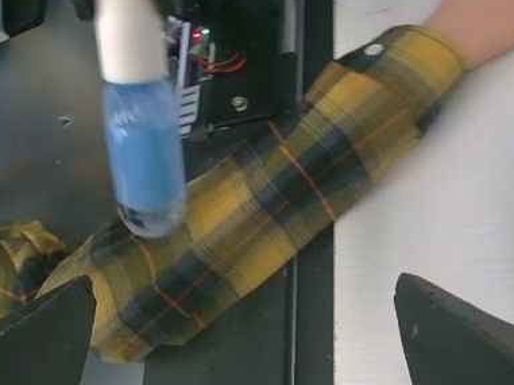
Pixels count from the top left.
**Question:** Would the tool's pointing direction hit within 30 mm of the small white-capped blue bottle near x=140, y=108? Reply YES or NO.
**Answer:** NO.

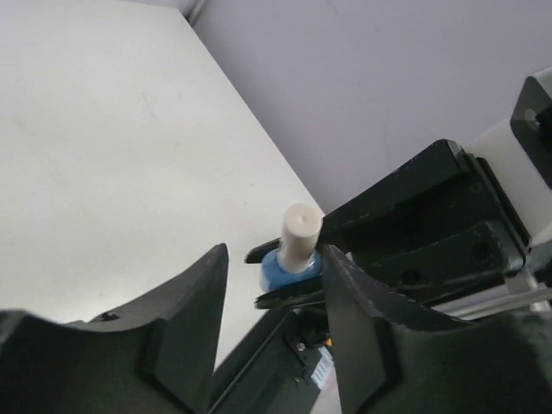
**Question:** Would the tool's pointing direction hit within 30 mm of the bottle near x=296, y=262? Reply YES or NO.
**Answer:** YES.

